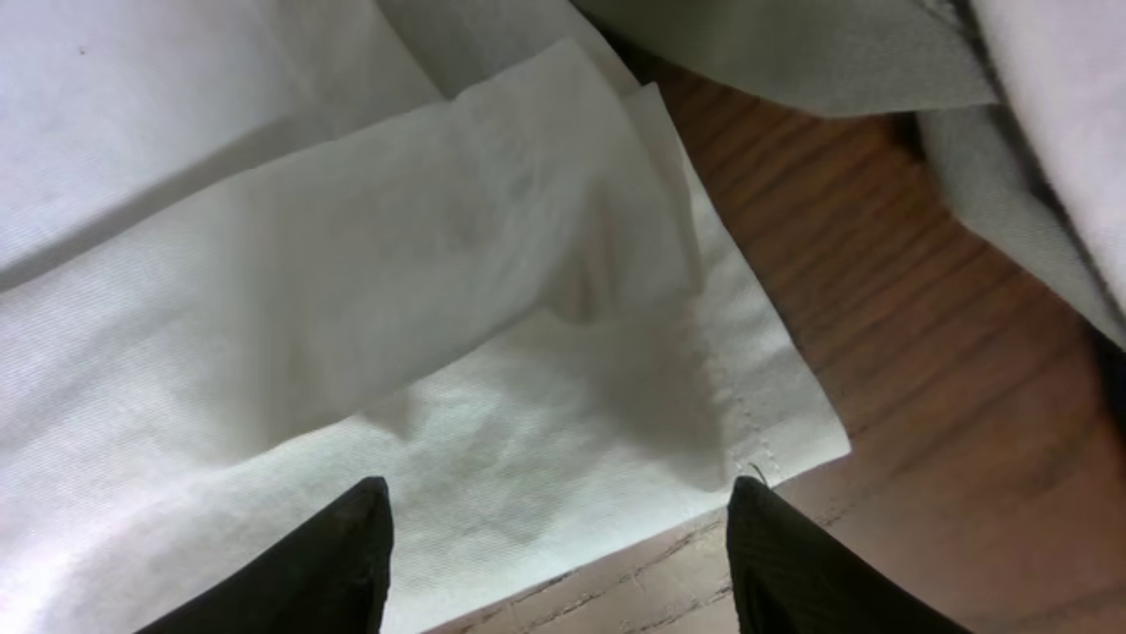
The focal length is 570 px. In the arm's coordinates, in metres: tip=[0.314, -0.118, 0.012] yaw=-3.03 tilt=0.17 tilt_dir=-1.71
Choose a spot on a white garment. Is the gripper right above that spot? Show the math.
White garment: at (233, 310)
Where the gripper would land: (552, 452)
Error right in the picture ≈ -0.061 m
Error up in the picture ≈ 0.030 m
Picture right, in the arm's axes = (cos(yaw), sin(yaw)) = (cos(-3.03), sin(-3.03)) = (-0.994, -0.111)
Picture up, in the arm's axes = (-sin(yaw), cos(yaw)) = (0.111, -0.994)
Move = error right × picture right + error up × picture up = -0.061 × (-0.994, -0.111) + 0.030 × (0.111, -0.994) = (0.064, -0.023) m
Goal = tip + move = (0.314, -0.118) + (0.064, -0.023) = (0.378, -0.141) m
Distance to move = √(0.064² + (-0.023)²) = 0.068 m
Lined up (within 0.02 m)? 0.068 ≥ 0.02, so no
